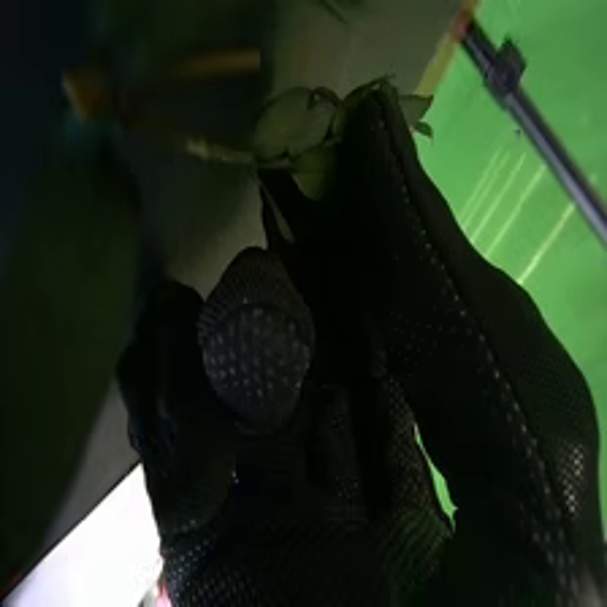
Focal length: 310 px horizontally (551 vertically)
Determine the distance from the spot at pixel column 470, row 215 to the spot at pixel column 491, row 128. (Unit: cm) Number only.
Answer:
18.3
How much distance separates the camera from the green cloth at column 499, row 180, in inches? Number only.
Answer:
42.8
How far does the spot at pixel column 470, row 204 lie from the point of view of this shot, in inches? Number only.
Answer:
45.1
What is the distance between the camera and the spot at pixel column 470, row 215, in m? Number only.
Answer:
1.152
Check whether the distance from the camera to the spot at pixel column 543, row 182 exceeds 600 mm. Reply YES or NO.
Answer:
YES
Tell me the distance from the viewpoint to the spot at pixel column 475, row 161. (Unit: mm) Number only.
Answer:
1110
